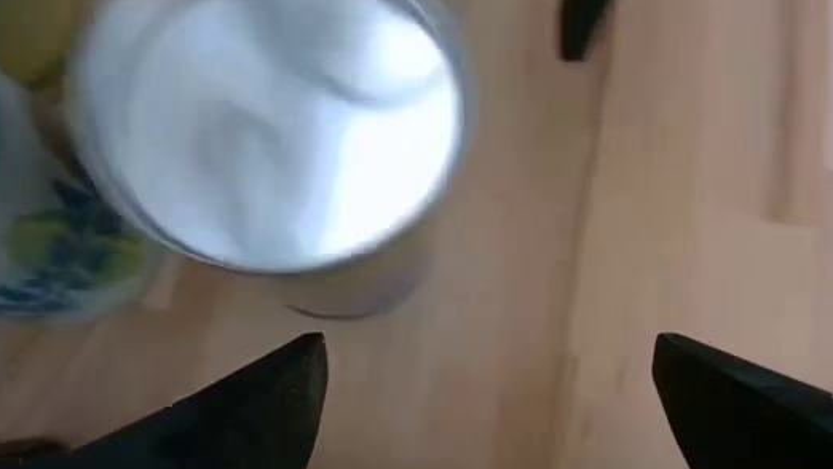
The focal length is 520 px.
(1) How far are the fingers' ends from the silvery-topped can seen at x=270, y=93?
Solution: 2.7 inches
